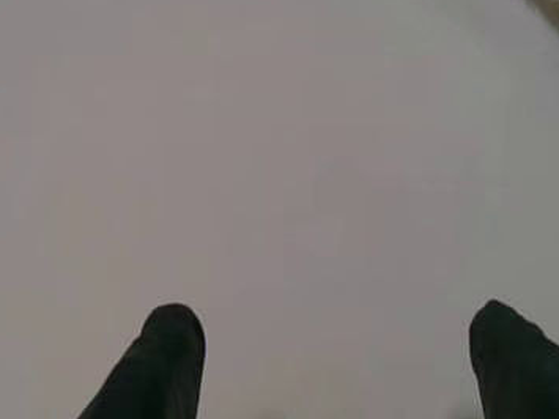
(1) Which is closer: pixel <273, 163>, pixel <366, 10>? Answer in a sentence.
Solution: Comparing how far pixel <273, 163> and pixel <366, 10> are from the camera, the nearer is pixel <273, 163>.
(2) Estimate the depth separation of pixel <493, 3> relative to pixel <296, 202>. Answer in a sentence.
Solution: Compared with pixel <296, 202>, pixel <493, 3> is farther from the lens by 4.5 cm.
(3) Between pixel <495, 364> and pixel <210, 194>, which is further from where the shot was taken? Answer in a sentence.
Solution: Of pixel <210, 194> and pixel <495, 364>, the one with the larger depth is pixel <210, 194>.
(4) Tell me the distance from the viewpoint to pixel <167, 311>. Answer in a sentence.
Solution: From the lens, pixel <167, 311> is about 10.3 cm away.
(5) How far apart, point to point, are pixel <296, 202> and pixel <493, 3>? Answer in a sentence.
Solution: The direct distance between pixel <296, 202> and pixel <493, 3> works out to 13.7 cm.
